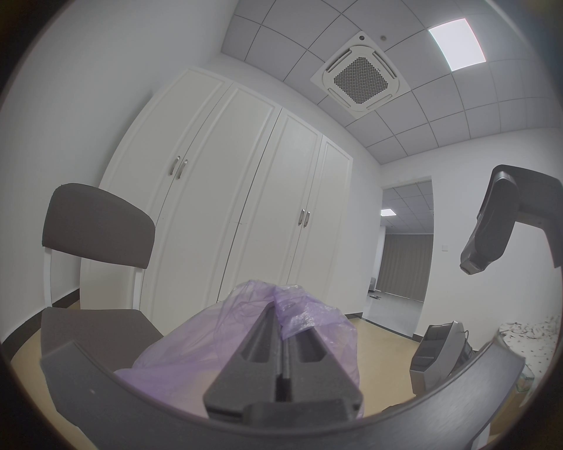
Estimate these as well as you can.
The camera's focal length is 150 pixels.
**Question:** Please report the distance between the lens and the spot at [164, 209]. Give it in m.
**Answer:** 0.63

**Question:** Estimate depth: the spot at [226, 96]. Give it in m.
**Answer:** 0.76

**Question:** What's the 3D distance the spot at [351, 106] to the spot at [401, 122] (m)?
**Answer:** 0.82

